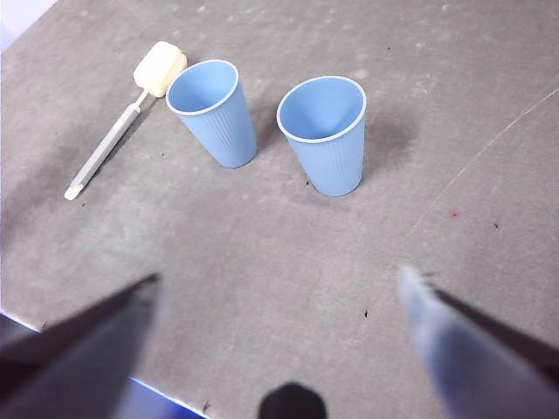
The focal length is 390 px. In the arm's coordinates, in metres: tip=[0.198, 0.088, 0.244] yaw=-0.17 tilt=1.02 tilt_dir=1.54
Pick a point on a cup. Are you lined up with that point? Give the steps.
Cup: pixel (204, 95)
Where the gripper would land if lowered straight down: (344, 410)
Offset right in the image ≈ -0.132 m
Offset up in the image ≈ 0.323 m
Image right, in the arm's axes = (cos(yaw), sin(yaw)) = (cos(-0.17), sin(-0.17)) = (0.986, -0.169)
Image up, in the arm's axes = (-sin(yaw), cos(yaw)) = (0.169, 0.986)
Move = offset right · image right + offset up · image up = -0.132 · (0.986, -0.169) + 0.323 · (0.169, 0.986) = (-0.076, 0.341) m
Goal = tip + move = (0.198, 0.088) + (-0.076, 0.341) = (0.122, 0.429) m
Distance to move = √((-0.076)² + 0.341²) = 0.349 m
Lined up (within 0.02 m)? 0.349 ≥ 0.02, so no
